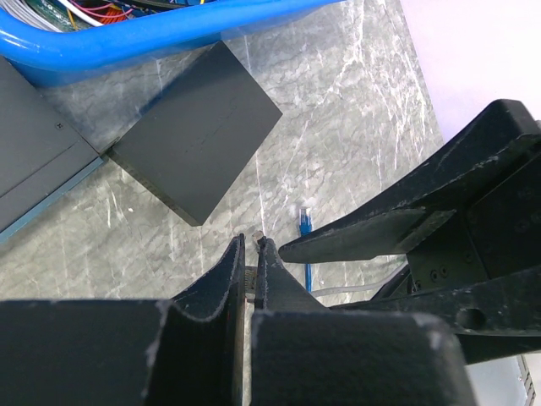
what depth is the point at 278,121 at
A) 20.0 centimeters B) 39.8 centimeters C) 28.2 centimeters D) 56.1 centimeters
B

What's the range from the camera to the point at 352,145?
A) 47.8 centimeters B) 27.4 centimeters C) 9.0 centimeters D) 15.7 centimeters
A

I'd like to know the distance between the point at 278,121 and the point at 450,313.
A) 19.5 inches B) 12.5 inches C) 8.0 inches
B

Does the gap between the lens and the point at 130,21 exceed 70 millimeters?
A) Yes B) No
A

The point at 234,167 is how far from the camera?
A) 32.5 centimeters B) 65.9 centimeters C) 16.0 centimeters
A

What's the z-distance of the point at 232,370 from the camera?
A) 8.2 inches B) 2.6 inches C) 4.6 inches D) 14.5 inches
B

